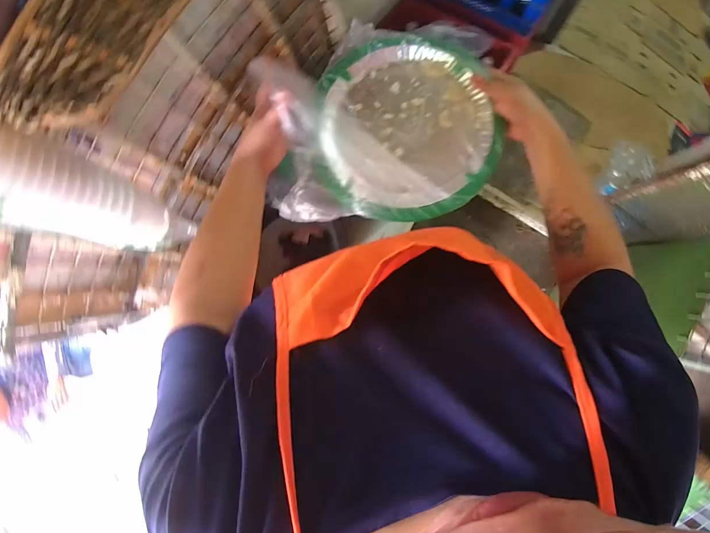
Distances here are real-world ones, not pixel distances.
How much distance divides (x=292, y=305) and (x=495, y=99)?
339 mm

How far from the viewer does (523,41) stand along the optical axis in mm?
843

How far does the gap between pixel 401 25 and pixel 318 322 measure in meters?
1.018

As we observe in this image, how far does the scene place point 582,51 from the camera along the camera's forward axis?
1.079 metres

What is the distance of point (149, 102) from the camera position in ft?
1.313

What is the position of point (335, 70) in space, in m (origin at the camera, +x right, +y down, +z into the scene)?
(-0.037, -0.259, 0.427)

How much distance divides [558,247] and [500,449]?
0.280m

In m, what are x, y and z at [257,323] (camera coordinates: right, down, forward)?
(-0.083, 0.047, 0.290)

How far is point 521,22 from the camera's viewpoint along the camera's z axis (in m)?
0.763

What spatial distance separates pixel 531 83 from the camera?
113.4cm

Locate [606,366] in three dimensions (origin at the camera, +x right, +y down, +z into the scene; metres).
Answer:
(0.158, 0.067, 0.180)

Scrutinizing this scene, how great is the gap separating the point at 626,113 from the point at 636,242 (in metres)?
0.715

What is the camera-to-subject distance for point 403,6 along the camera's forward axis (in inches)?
33.77

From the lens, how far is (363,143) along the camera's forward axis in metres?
0.431

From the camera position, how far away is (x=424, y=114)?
431mm

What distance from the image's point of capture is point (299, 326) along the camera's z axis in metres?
0.272

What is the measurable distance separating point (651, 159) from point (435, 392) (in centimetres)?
124.8

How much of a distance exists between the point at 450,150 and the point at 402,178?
73 millimetres
